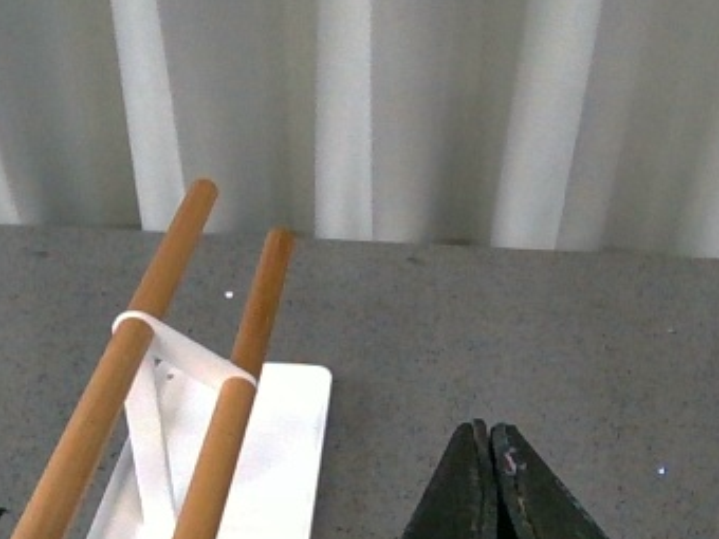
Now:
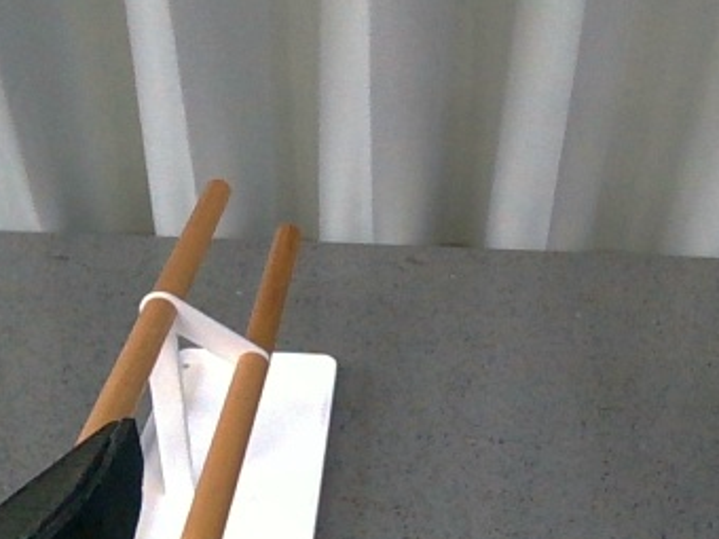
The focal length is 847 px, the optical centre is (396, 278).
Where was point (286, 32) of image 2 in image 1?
[281, 16]
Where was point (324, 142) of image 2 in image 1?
[321, 134]
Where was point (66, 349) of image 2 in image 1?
[42, 356]
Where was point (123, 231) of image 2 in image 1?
[107, 224]
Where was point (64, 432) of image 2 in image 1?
[36, 450]
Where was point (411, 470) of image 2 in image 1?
[411, 496]
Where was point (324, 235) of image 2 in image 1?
[320, 231]
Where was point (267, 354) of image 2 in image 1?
[254, 375]
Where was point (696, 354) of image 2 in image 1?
[716, 366]
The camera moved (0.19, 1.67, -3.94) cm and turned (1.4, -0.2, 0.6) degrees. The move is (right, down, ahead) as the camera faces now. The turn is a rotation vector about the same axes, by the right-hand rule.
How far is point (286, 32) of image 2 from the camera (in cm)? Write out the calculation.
In image 1: (281, 16)
Lens distortion: small
With the camera's turn undone = (281, 16) rotated by (-1.4, 0.2, -0.6) degrees = (282, 40)
Disparity in y = 40 − 32 = 8 px, too small to triangulate
Depth ≈ 63.6 cm
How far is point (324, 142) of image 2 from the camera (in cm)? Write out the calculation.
In image 1: (321, 134)
Lens distortion: small
With the camera's turn undone = (321, 134) rotated by (-1.4, 0.2, -0.6) degrees = (323, 156)
Disparity in y = 156 − 142 = 14 px
Pixels from centre = 156 − 278 = -122 px
Depth = (focal length × move down − pixels from centre × move ahead) / disparity = (847 × 1.67 − (-122) × (-3.94)) / 14 = (1414.49 − 480.68) / 14 = 933.81 / 14 = 66.7 cm
